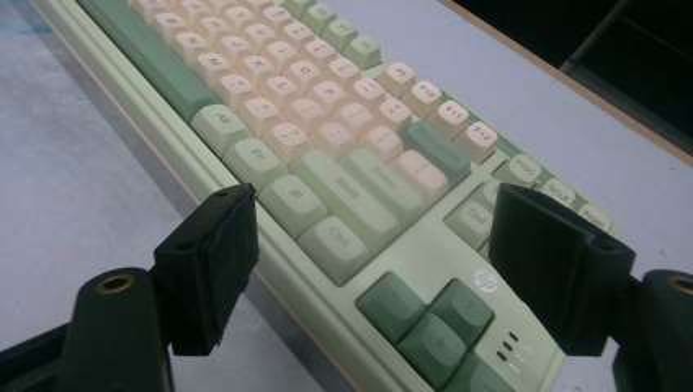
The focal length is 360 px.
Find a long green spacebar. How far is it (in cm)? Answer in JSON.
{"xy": [187, 93], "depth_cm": 15.1}
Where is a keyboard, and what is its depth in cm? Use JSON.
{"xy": [270, 102], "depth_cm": 16.8}
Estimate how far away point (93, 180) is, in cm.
14.4
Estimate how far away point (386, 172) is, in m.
0.15
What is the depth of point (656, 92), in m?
1.28
